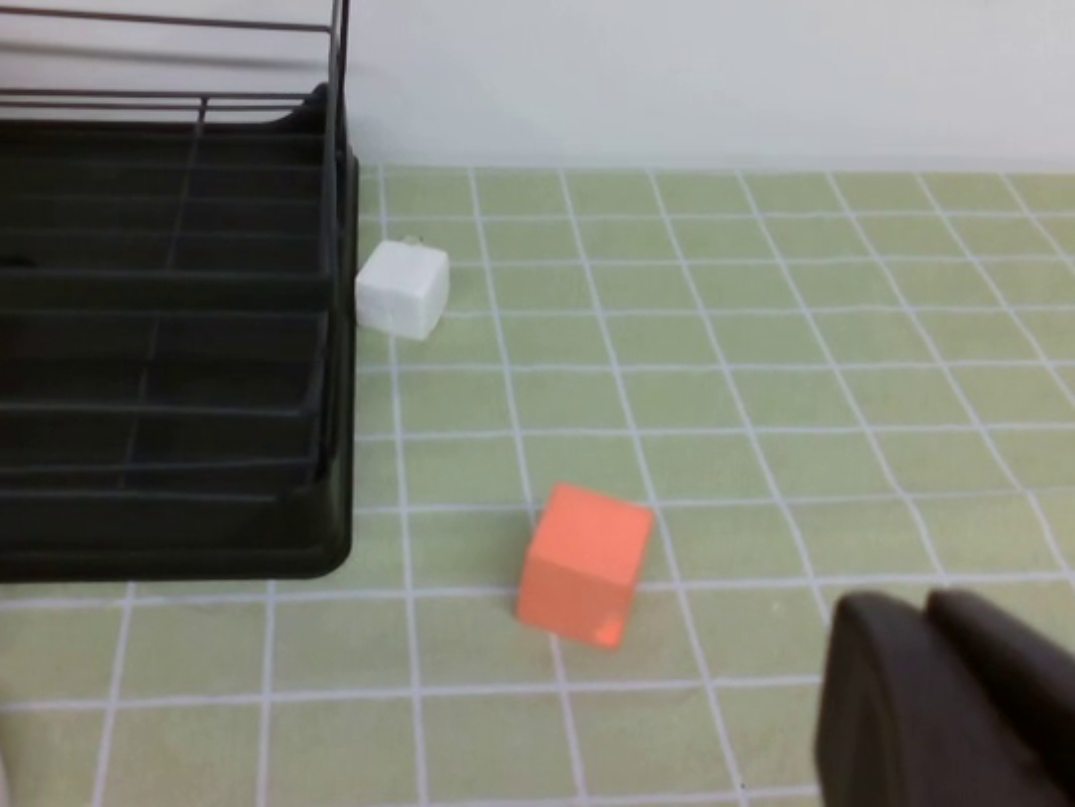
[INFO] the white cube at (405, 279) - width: 43 mm
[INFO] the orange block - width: 37 mm
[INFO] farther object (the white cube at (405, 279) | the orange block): The white cube
